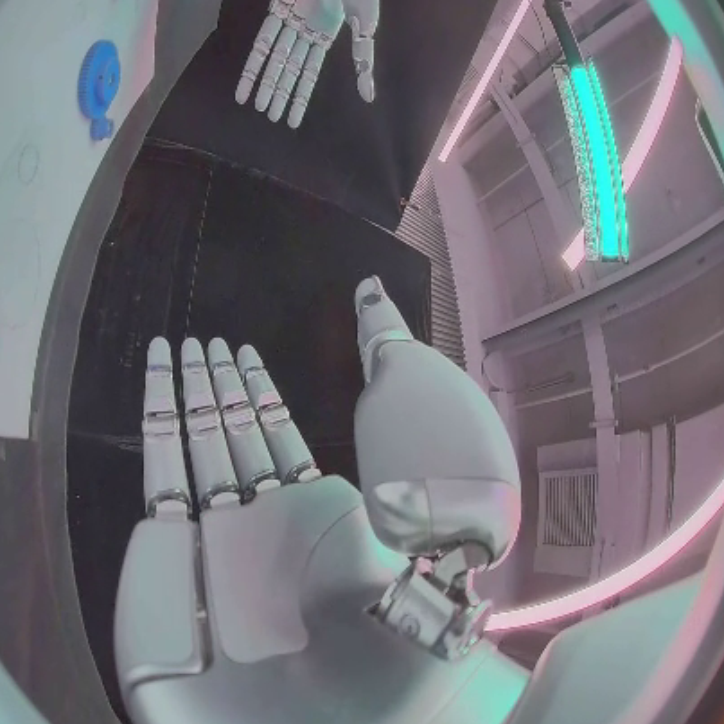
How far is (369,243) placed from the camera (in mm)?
1048

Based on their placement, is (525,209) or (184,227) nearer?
(184,227)

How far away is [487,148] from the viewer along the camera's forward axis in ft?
7.290

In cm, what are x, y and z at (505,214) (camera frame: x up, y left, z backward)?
(128.6, -168.8, -231.2)

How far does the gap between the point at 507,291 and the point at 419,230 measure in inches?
61.48

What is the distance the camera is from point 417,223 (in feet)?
5.097

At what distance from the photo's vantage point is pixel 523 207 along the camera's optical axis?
2.088 m

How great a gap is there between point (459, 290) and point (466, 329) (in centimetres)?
25.7

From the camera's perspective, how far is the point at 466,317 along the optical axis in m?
1.872

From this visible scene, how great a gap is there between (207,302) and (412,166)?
39.75 inches

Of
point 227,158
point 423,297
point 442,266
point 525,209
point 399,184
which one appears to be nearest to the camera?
point 227,158

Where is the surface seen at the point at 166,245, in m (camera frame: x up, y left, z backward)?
(0.286, 0.602, -0.547)

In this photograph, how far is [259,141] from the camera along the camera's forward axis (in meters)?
0.680

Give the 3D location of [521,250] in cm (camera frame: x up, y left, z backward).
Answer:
(91.4, -177.2, -222.8)

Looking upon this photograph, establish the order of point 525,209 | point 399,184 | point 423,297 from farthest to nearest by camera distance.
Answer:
point 525,209, point 423,297, point 399,184

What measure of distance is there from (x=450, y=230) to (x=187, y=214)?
6.371ft

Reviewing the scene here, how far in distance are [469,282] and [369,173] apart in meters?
1.415

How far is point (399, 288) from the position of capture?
1155 mm

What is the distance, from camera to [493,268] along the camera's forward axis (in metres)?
2.465

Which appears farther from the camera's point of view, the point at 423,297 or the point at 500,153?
the point at 500,153

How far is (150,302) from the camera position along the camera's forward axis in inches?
20.43

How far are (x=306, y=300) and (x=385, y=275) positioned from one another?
424 millimetres
